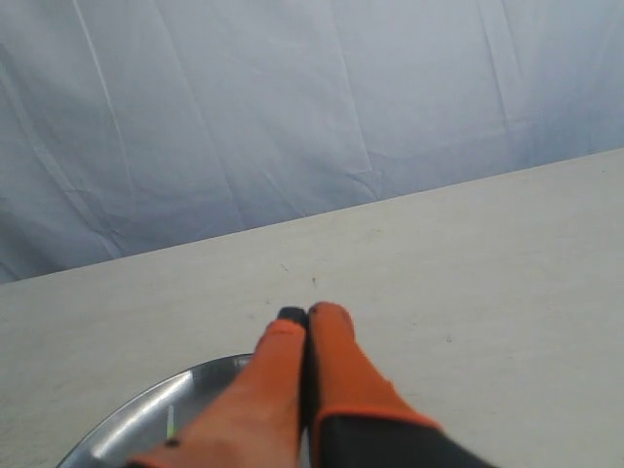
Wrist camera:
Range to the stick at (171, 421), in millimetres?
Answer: 405 millimetres
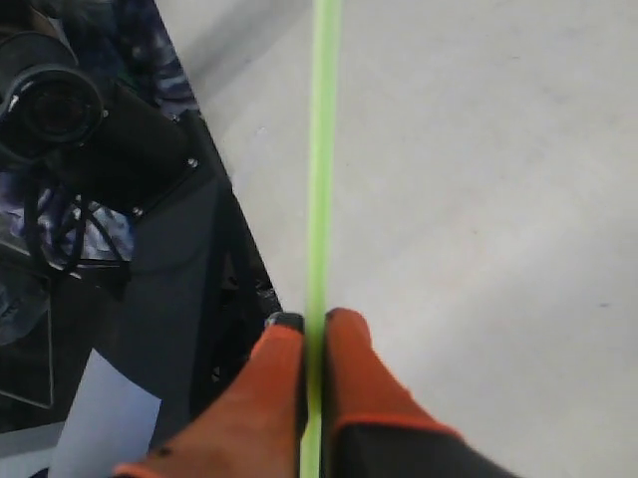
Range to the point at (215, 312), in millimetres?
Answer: 425 millimetres
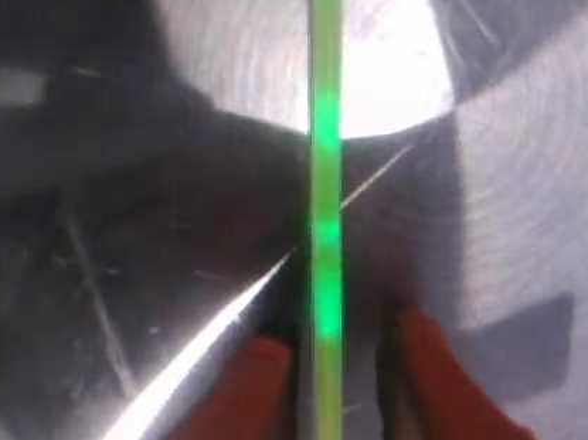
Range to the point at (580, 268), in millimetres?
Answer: 122 millimetres
